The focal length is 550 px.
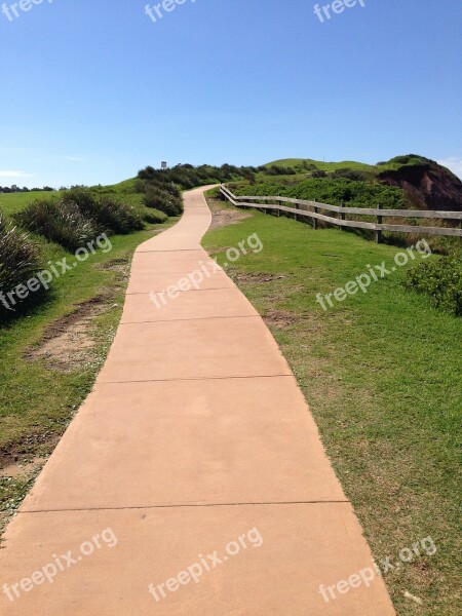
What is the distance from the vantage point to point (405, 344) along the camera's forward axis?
6.36m

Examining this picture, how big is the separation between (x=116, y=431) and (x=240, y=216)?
21522mm

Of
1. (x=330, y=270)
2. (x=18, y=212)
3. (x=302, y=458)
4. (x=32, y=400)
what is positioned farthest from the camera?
(x=18, y=212)

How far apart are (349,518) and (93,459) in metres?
1.93

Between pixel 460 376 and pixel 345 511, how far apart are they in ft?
8.38

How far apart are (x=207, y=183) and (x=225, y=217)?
32.5 meters

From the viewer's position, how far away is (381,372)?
219 inches

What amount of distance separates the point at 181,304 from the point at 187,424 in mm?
4159

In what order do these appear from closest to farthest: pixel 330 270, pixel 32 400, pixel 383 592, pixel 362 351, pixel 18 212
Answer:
pixel 383 592
pixel 32 400
pixel 362 351
pixel 330 270
pixel 18 212

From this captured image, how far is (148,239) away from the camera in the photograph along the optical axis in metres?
17.9

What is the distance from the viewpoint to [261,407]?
16.1 feet

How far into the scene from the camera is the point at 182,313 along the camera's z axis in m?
8.08

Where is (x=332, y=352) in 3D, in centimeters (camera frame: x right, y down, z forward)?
(114, 51, 623)

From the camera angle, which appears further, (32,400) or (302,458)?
(32,400)

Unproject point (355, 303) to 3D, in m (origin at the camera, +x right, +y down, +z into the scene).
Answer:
(1.83, -0.07, 8.06)

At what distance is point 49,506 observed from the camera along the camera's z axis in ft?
11.8

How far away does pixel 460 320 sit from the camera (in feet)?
23.7

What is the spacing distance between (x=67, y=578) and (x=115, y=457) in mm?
1236

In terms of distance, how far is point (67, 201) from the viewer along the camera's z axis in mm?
18922

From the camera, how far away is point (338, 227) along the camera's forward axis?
17.3 meters

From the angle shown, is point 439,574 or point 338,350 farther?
point 338,350

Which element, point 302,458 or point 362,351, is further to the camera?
point 362,351

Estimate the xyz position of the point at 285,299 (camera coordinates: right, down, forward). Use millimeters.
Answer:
(865, -137, 8672)
